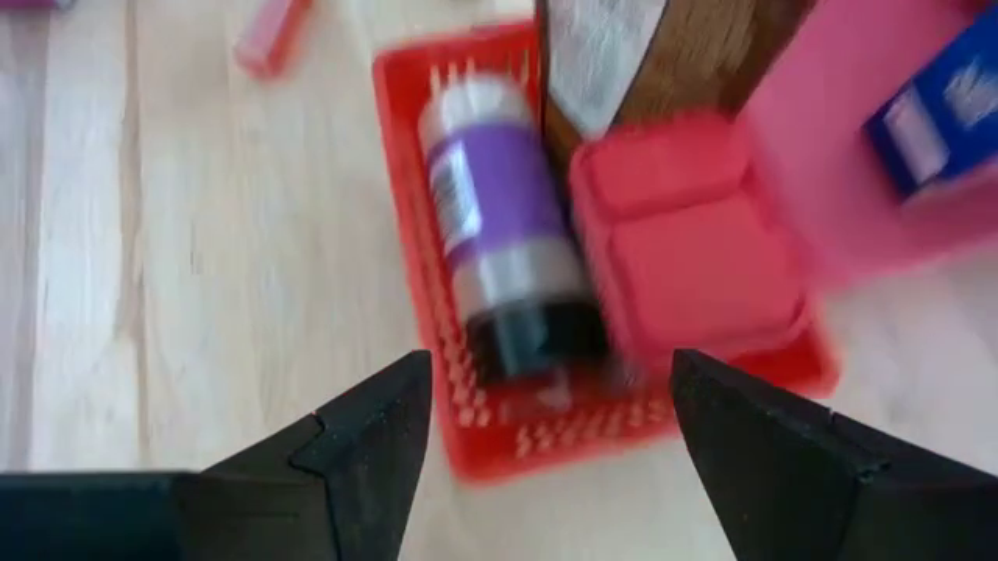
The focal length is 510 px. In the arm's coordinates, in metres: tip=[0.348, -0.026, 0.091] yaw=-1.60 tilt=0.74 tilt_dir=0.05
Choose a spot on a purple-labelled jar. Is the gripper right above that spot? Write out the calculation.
Purple-labelled jar: at (527, 312)
Spot straight below the gripper: (547, 405)
Error right in the image ≈ -0.006 m
Error up in the image ≈ 0.027 m
Image right, in the arm's axes = (cos(yaw), sin(yaw)) = (cos(-1.60), sin(-1.60)) = (-0.029, -1.000)
Image up, in the arm's axes = (-sin(yaw), cos(yaw)) = (1.000, -0.029)
Move = error right × image right + error up × image up = -0.006 × (-0.029, -1.000) + 0.027 × (1.000, -0.029) = (0.027, 0.005) m
New position = tip + move = (0.348, -0.026) + (0.027, 0.005) = (0.375, -0.021) m
Length of the move = √(0.027² + 0.005²) = 0.027 m
Lined up (within 0.02 m)? 0.027 ≥ 0.02, so no
